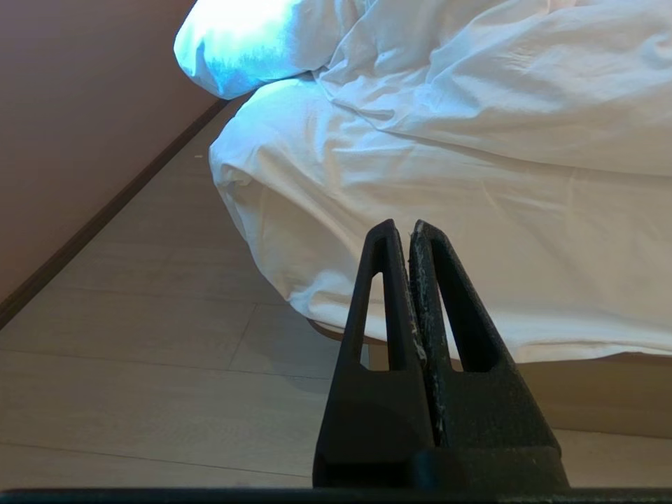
Straight-line distance, the surface at column 225, row 22 to the surface at column 52, row 297: 0.88 m.
The surface at column 330, row 71 and the surface at column 124, row 327 differ in depth, and the closer of them is the surface at column 330, row 71.
The surface at column 225, row 22 is at a depth of 0.62 m.
Relative to the camera, the surface at column 16, row 179 sits at a depth of 1.13 m.
In terms of distance to the camera, between the surface at column 662, row 190 and the surface at column 246, row 260 the larger belongs to the surface at column 246, row 260.
In this image, the depth of the surface at column 52, row 297 is roughly 1.17 m.
The Euclidean distance from the surface at column 124, row 327 to the surface at column 16, row 179 measures 0.44 m.
